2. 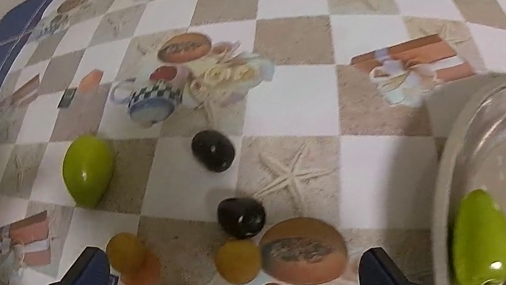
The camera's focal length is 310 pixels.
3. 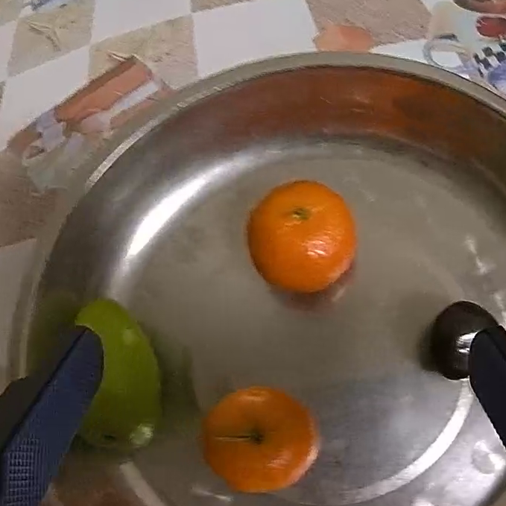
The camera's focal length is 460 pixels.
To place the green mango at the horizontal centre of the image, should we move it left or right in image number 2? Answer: left
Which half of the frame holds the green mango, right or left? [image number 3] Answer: left
